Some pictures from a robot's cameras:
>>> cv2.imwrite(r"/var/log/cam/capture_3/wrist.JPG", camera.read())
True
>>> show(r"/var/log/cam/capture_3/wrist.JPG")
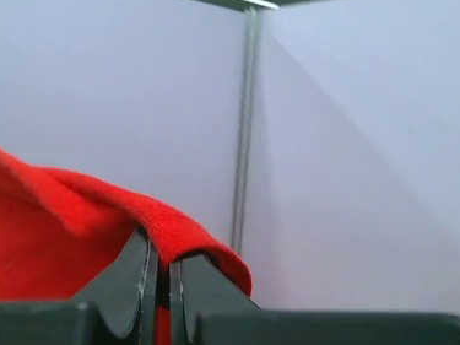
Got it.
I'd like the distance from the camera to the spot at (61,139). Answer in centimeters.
99.6 cm
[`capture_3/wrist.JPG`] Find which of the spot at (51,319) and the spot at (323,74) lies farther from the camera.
the spot at (323,74)
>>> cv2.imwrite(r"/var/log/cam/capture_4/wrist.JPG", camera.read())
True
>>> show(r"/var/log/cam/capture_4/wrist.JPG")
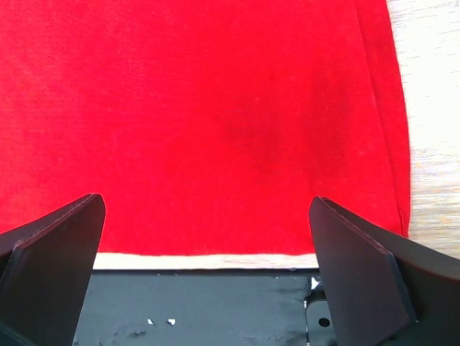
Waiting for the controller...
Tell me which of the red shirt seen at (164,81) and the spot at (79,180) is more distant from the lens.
the spot at (79,180)
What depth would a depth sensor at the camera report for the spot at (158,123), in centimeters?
20.6 cm
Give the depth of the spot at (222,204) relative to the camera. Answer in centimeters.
21.1 cm
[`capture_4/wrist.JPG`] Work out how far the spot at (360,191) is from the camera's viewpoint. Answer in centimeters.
19.0 cm
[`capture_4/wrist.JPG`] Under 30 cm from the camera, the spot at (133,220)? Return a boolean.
true
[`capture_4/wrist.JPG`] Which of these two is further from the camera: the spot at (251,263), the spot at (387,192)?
the spot at (251,263)
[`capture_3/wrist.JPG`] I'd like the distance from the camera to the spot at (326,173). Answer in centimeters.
116.7 cm
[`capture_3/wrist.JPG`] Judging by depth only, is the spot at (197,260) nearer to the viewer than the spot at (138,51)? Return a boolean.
true
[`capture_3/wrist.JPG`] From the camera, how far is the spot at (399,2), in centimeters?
102.1 cm
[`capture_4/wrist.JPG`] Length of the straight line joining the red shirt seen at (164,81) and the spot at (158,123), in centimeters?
2.4 cm
